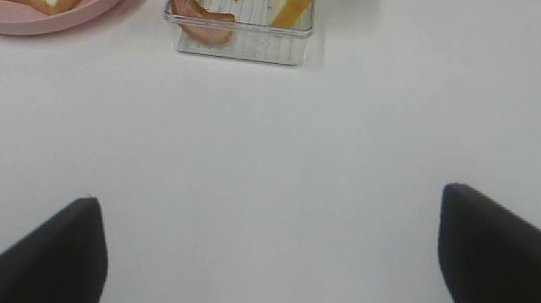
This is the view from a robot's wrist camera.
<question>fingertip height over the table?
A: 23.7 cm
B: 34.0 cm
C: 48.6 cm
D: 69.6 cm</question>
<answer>A</answer>
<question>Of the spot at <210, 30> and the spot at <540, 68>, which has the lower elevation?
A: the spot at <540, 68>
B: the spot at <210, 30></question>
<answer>A</answer>
